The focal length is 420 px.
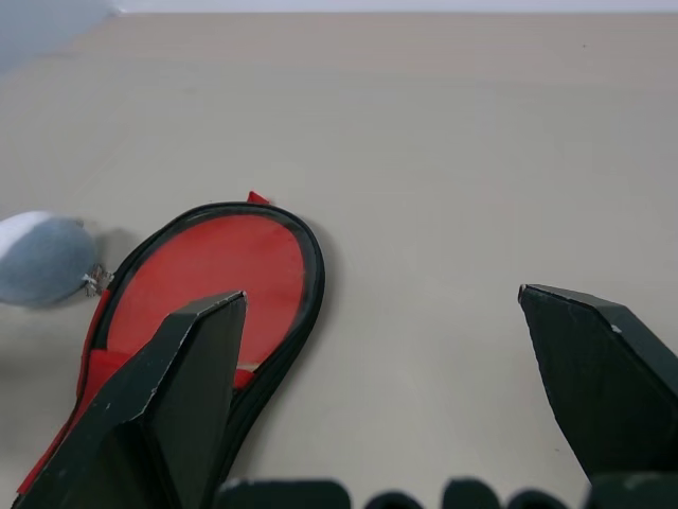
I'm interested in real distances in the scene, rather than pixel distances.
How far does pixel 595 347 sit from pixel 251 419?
0.202 metres

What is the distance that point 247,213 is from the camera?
34.3 centimetres

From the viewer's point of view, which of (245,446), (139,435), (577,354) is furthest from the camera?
(245,446)

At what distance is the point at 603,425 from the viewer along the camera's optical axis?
0.235 feet

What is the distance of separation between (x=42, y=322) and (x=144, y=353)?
1.018ft

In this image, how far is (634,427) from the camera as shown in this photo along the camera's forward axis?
2.57 inches

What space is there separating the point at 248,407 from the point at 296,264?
10.4cm

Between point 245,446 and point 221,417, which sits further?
point 245,446

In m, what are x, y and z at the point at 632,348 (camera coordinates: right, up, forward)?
(0.048, -0.015, 0.067)

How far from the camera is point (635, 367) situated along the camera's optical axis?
65 millimetres

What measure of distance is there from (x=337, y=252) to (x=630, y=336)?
0.246m

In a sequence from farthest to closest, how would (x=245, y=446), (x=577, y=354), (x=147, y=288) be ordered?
1. (x=147, y=288)
2. (x=245, y=446)
3. (x=577, y=354)

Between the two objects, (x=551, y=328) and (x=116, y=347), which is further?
(x=116, y=347)

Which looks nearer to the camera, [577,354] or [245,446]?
[577,354]

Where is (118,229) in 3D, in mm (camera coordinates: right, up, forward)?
(-189, 22, 363)

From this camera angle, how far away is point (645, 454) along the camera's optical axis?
6.3cm

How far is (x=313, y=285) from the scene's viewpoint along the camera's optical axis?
28.4cm

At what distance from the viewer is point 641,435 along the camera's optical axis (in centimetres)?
6.4

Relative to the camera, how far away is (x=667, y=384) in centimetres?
6.1

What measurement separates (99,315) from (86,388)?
0.056m

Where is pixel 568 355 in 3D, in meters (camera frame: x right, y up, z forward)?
(0.047, -0.020, 0.082)

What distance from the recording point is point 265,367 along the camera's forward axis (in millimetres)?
249
